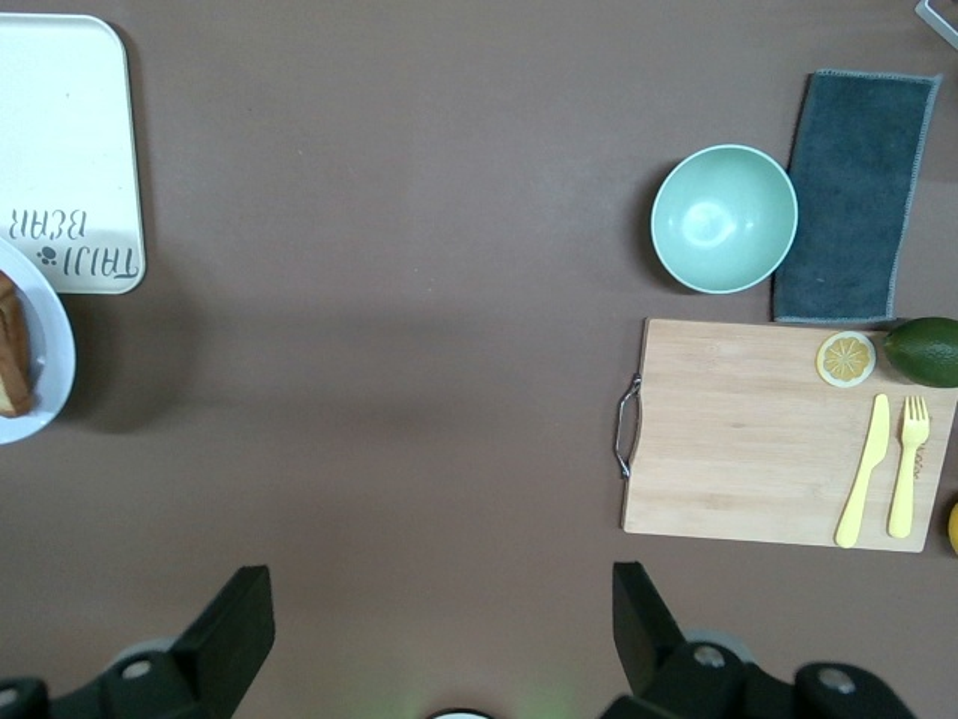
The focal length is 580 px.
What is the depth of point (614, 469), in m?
0.627
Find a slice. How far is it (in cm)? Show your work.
Position in the image: (846, 355)
Endpoints: (816, 359), (874, 359)
Apparent span = 874 - 816 = 58 px
Actual span ≈ 5.9 cm
Distance = focal length · actual span / apparent span = 580 · 5.9 / 58 = 59.0 cm
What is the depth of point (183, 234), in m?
0.592
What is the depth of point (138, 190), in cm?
58.4
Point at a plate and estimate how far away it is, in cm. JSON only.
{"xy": [48, 322], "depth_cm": 54.2}
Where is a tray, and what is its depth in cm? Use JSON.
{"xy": [68, 156], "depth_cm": 57.8}
